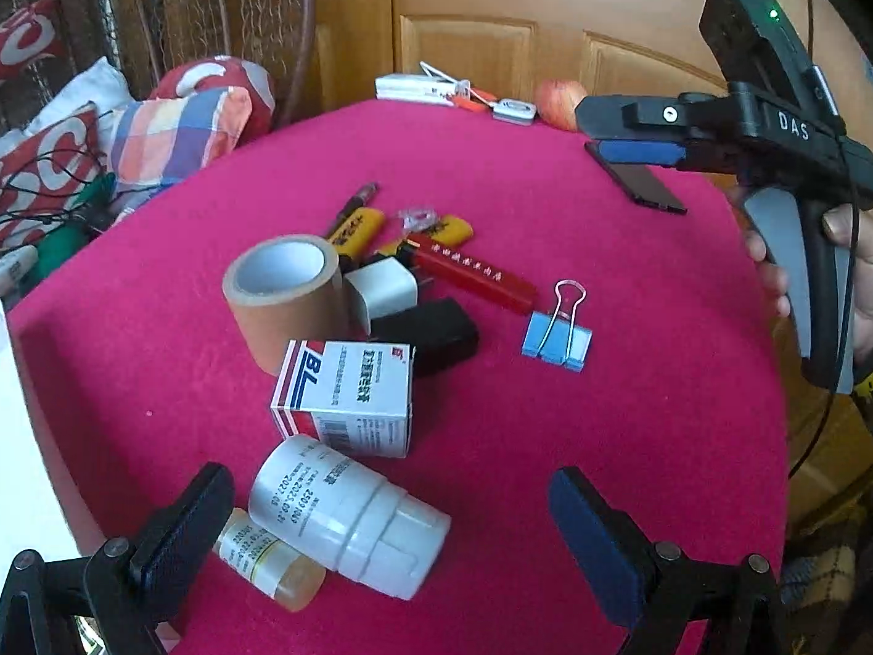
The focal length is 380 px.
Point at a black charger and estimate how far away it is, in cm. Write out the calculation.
Pixel: (436, 333)
Edge pixels: (414, 307), (437, 372)
Apparent size = sqrt((437 - 414)^2 + (372 - 307)^2) = 69 px
True size: about 3.2 cm
Distance from the camera = focal length * true size / apparent size = 380 * 3.2 / 69 = 17.6 cm
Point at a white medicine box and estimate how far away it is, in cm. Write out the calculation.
Pixel: (349, 404)
Edge pixels: (273, 395), (412, 401)
Apparent size = sqrt((412 - 273)^2 + (401 - 395)^2) = 139 px
True size: about 4.9 cm
Distance from the camera = focal length * true size / apparent size = 380 * 4.9 / 139 = 13.4 cm
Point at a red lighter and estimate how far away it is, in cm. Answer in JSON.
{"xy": [473, 271], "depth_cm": 19.6}
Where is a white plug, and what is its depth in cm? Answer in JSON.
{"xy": [383, 287], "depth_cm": 17.6}
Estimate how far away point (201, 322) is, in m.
0.200
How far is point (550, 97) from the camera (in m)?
0.393
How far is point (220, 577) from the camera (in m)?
0.115
